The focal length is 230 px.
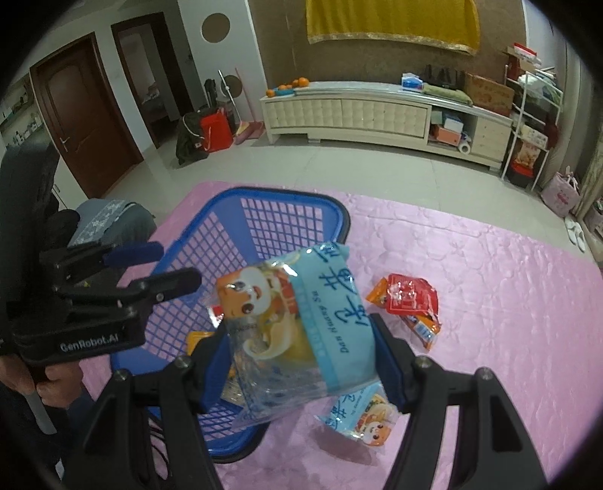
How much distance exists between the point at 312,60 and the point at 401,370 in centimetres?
187.7

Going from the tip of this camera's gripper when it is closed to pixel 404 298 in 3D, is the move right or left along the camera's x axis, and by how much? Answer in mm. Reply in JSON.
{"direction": "right", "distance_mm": 119}

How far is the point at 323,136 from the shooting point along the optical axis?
4.598ft

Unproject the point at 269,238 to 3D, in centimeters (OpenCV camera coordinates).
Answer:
(-4.5, -2.4, 31.0)

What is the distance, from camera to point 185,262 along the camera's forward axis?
243 mm

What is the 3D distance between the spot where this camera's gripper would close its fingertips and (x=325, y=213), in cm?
13.9

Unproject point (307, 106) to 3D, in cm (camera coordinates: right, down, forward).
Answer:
(3.2, -96.1, 126.0)

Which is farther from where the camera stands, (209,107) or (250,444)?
(209,107)

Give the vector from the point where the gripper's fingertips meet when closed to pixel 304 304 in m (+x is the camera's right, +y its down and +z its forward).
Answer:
(0.000, -0.015, -0.027)

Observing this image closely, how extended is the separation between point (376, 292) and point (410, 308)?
0.156 feet

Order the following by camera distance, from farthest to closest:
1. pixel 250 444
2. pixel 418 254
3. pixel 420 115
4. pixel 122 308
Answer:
pixel 420 115 → pixel 418 254 → pixel 250 444 → pixel 122 308

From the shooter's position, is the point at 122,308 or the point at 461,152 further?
the point at 461,152

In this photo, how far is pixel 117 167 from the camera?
1.890 metres

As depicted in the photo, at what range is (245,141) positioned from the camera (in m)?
1.685

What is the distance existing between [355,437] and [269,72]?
208.0 cm

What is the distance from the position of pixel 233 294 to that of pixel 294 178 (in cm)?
122.3

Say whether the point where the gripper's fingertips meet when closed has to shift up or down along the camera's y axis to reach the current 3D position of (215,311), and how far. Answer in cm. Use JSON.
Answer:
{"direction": "down", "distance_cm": 2.9}

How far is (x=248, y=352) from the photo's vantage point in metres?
0.094

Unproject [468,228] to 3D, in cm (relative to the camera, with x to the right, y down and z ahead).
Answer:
(29.6, -5.0, 33.2)

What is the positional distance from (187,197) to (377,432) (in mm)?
602

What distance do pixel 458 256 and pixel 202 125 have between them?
6.104 ft

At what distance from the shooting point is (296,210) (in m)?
0.256

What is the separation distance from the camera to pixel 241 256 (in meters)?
0.334

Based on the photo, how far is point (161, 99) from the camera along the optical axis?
2549 millimetres

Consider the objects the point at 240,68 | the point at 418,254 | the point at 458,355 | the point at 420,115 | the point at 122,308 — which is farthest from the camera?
the point at 240,68

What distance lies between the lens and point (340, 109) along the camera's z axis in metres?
1.208

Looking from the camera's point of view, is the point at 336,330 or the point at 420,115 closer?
the point at 336,330
